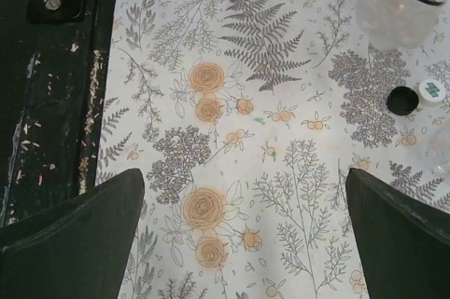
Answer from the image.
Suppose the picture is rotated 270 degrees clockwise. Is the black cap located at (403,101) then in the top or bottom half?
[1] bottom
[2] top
[2] top
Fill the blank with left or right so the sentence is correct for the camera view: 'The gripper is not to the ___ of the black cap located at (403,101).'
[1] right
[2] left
[1] right
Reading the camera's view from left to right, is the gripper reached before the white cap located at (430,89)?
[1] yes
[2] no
[1] yes
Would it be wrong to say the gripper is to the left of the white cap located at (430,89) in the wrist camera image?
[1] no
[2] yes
[1] no
